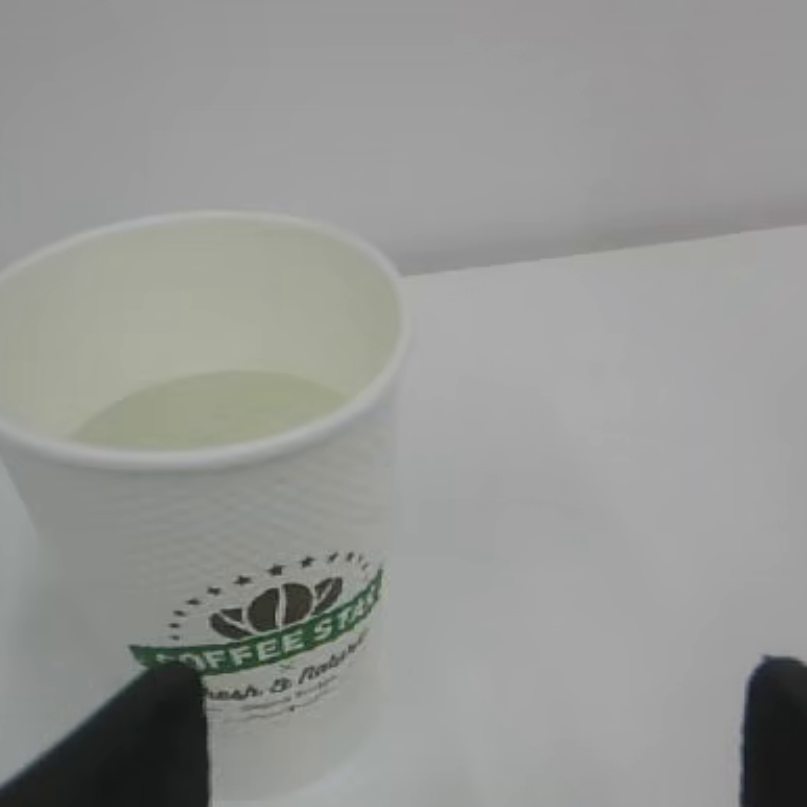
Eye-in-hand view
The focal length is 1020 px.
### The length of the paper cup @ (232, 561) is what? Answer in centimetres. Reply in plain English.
The object referred to as the paper cup @ (232, 561) is roughly 11.3 cm long.

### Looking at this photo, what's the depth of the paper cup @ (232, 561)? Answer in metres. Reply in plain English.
Seen from the camera, the paper cup @ (232, 561) lies at a depth of 0.181 m.

